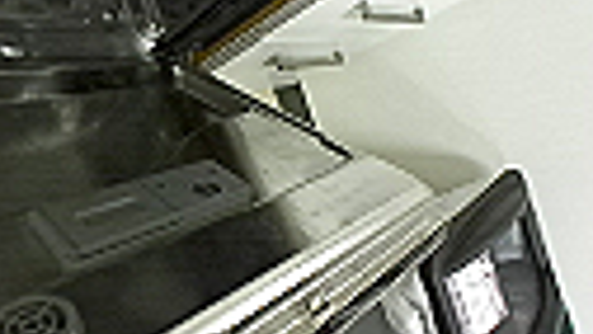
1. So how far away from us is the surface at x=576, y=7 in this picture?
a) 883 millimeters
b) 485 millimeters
a)
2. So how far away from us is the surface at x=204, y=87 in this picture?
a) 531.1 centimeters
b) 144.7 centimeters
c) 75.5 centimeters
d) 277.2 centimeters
c)
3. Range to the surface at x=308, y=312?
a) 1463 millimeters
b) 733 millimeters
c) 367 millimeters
c)
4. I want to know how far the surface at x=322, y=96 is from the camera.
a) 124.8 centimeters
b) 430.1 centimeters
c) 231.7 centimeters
a)
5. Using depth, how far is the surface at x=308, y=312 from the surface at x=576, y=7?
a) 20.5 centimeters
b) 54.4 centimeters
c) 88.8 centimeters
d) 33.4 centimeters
c)
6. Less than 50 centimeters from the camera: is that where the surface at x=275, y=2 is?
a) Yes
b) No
b)
